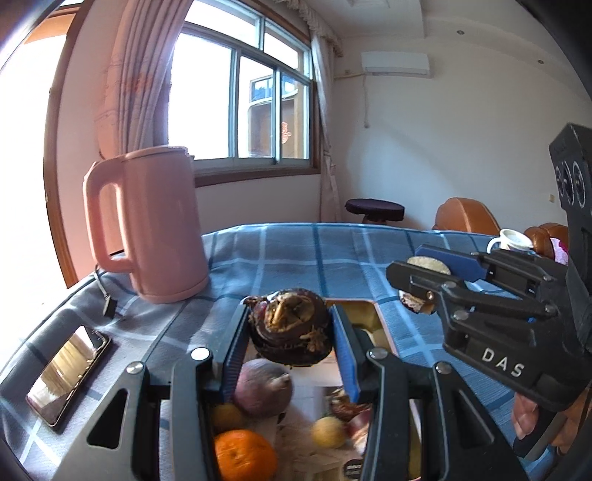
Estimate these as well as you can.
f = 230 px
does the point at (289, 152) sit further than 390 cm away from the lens nope
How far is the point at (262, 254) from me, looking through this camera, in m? 0.418 m or so.
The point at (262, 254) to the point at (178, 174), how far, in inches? About 8.2 in.
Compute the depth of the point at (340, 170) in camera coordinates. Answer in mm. It's 2527 mm away.
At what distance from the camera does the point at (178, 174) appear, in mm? The camera is 281 mm from the point at (178, 174).
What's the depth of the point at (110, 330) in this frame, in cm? That's 22.3 cm.
